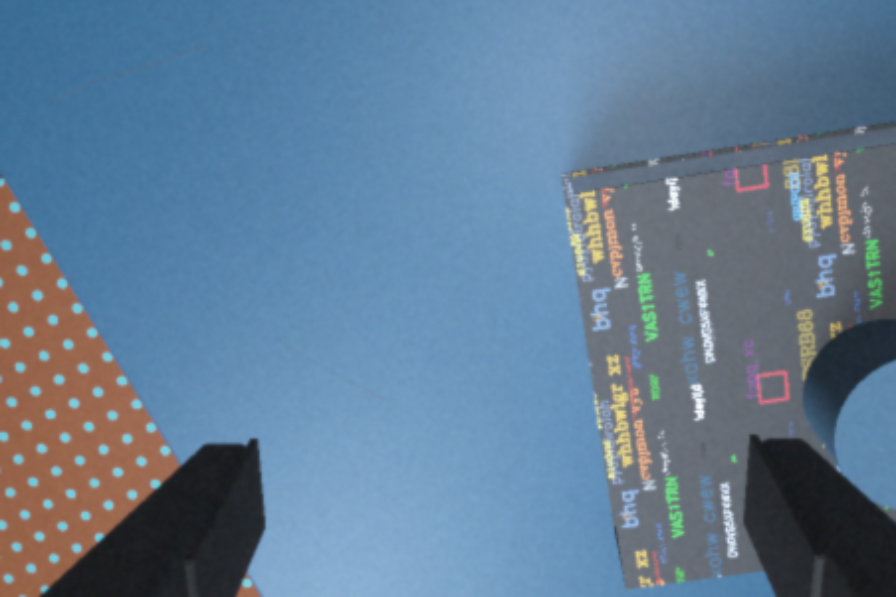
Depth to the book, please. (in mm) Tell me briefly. That's 222 millimetres.
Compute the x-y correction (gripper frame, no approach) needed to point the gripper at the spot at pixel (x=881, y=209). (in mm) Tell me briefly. That's 101 millimetres right and 13 millimetres up.
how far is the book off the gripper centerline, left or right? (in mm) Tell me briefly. From here, 91 millimetres right.
